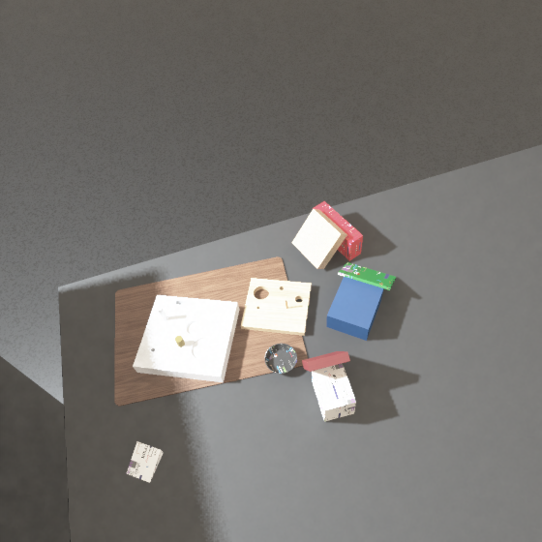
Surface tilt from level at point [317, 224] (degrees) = 48
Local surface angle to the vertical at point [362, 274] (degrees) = 54
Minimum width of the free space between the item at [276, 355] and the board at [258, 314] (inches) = 1.2
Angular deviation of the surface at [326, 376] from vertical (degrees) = 90
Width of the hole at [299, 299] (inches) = 0.7
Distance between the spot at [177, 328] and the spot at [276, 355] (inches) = 8.1
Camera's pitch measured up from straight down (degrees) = 35
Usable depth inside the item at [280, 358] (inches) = 0.5
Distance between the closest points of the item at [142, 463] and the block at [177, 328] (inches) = 5.2
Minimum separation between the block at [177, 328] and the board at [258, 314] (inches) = 0.5
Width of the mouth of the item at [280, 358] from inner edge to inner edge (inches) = 2.4
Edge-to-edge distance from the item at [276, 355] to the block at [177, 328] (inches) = 2.9
